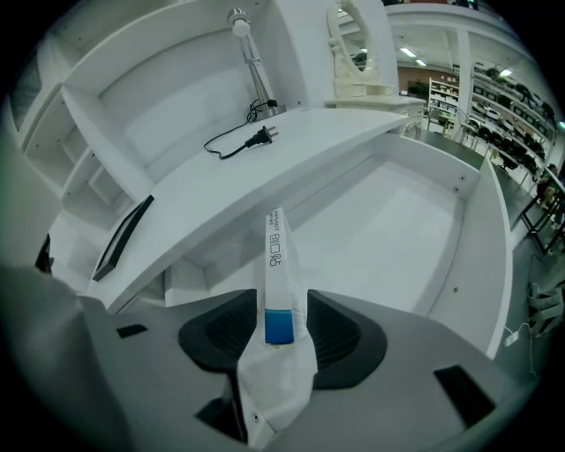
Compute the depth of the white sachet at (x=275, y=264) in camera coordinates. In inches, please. 4.8
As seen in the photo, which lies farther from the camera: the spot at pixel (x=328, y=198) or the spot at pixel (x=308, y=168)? spot at pixel (x=328, y=198)
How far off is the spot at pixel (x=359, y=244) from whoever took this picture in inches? 7.2
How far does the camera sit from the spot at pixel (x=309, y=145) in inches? 6.1
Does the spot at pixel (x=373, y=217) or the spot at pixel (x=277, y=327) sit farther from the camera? spot at pixel (x=373, y=217)
